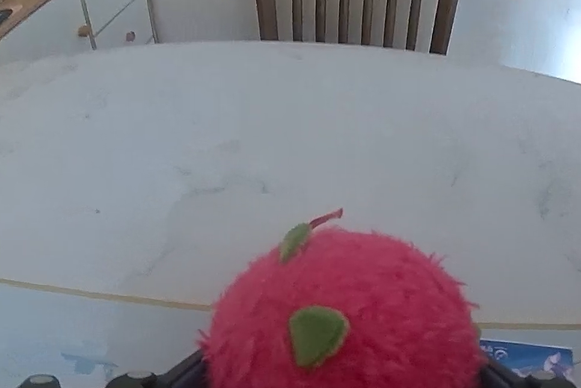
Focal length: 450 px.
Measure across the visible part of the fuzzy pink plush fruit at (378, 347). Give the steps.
True size ≈ 7.8 cm
Edge pixels: (206, 358), (477, 341)
Size in pixels = √((477 − 206)² + (358 − 341)²) = 272 px
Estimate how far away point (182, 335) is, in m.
0.215
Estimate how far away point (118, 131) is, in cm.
31.9
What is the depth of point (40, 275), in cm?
23.0
